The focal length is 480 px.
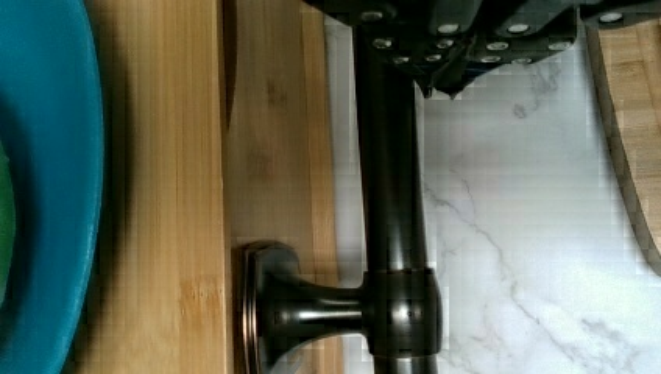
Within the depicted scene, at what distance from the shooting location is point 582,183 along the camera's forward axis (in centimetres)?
20.6

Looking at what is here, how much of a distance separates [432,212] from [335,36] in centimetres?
9.8

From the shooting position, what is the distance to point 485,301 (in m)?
0.210

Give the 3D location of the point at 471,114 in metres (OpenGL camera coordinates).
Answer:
(0.061, 0.031, -0.221)

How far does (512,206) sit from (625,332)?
0.218 feet

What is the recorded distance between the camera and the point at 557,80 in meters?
0.213

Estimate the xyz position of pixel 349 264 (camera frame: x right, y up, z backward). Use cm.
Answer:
(0.5, -3.8, -21.9)

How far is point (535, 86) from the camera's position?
21.5 centimetres

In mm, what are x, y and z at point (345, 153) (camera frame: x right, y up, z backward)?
(3, 13, -227)

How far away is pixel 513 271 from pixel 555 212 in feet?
0.102

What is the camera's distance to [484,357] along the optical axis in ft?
0.682

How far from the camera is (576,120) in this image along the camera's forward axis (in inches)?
8.23

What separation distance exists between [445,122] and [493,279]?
2.91 inches

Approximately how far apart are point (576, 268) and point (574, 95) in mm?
74

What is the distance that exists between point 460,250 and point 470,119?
60 mm

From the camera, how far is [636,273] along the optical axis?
0.646 ft

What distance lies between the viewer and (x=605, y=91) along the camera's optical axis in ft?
0.673

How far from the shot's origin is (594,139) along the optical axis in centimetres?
20.7
